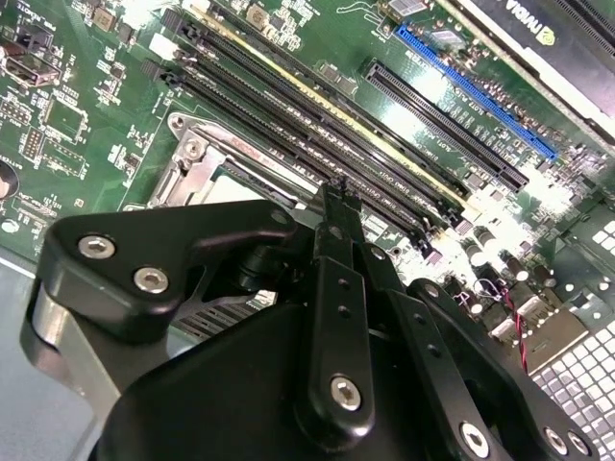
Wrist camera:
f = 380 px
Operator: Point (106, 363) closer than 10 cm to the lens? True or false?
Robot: true
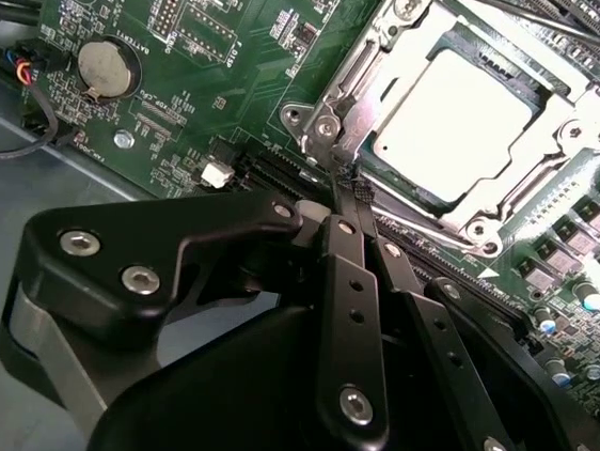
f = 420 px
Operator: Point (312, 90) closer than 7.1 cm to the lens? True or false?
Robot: false
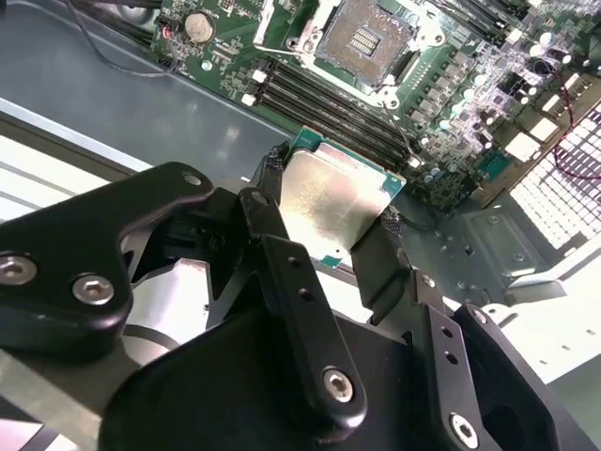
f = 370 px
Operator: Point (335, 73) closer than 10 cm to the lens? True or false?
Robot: false
